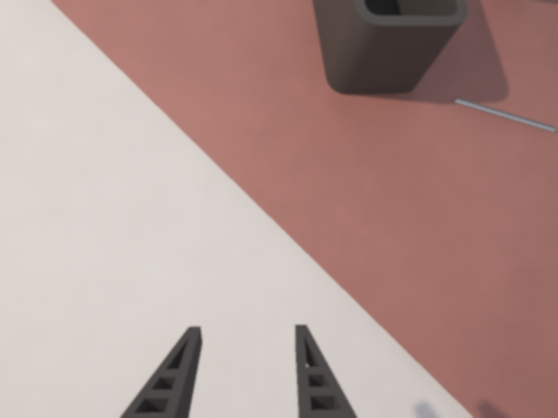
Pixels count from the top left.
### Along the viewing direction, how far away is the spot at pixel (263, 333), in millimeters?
252 millimeters

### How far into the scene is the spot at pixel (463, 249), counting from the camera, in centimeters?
28.4 centimeters

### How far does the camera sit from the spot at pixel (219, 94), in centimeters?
29.9 centimeters

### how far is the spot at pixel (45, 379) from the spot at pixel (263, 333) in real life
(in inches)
4.9 inches

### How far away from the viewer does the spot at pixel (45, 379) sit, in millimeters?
229 millimeters

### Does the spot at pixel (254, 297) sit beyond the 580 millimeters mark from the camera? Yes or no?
No

